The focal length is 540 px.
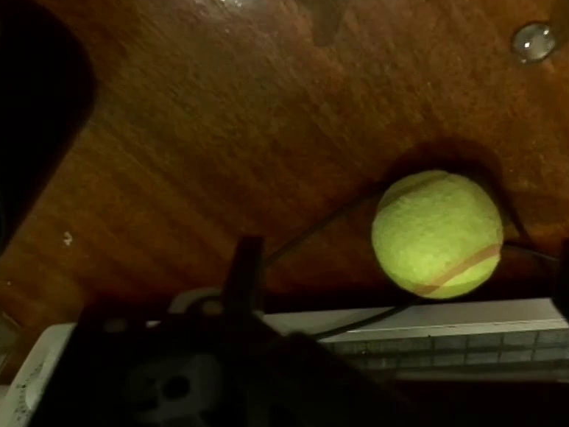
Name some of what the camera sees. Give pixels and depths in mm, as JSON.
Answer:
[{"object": "ball", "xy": [439, 234], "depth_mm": 243}, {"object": "brown wooden worktop", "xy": [272, 114], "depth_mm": 266}]

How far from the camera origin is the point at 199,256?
1.087ft

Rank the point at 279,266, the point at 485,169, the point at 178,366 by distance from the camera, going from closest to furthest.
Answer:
the point at 178,366, the point at 485,169, the point at 279,266

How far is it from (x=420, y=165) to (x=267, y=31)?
0.350ft

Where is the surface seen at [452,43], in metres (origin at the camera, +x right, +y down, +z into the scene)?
(0.076, -0.077, 0.239)

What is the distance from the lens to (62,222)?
1.039 ft

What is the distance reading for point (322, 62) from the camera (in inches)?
9.75

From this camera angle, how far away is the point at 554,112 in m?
0.260

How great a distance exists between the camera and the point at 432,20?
23.3cm

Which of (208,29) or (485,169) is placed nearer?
(208,29)

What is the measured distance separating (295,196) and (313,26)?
0.097 m

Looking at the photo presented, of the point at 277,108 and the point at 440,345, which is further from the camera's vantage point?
the point at 440,345

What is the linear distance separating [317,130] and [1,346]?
0.250 m

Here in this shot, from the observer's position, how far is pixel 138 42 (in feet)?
0.802

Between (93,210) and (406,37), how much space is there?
194 millimetres

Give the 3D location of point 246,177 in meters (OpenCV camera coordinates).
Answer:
(-0.020, -0.019, 0.292)

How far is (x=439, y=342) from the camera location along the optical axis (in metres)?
0.315

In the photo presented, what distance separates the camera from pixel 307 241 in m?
0.321
